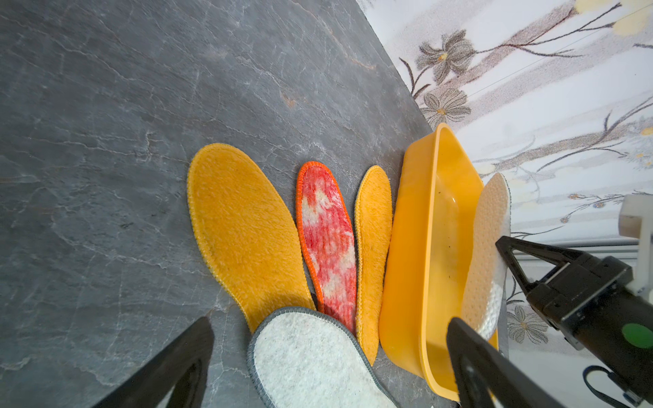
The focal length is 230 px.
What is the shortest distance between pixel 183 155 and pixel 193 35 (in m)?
0.100

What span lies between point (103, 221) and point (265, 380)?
0.145m

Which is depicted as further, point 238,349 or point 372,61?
point 372,61

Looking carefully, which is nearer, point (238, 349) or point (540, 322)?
point (238, 349)

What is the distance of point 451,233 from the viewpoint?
471mm

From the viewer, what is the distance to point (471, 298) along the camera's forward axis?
0.268 metres

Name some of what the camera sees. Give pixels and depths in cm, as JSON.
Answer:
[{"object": "orange-yellow insole", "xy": [240, 229], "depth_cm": 18.3}, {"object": "red-orange speckled insole", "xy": [327, 240], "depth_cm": 24.3}, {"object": "grey-white felt insole", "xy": [311, 360], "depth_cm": 19.2}]

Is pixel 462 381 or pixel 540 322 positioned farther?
pixel 540 322

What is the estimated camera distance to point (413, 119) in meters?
0.455

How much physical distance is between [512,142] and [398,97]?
12.19 inches

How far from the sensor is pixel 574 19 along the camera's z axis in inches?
13.76

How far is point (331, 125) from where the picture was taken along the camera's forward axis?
288 mm

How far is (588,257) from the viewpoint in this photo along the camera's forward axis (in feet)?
0.646

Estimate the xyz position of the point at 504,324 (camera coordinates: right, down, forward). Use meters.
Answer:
(0.494, 0.330, 0.652)

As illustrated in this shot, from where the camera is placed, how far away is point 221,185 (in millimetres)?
180

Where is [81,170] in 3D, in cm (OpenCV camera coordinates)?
(-14.7, -1.7, 13.3)

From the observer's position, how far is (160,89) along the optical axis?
6.59 inches

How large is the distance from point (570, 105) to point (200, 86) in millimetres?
621
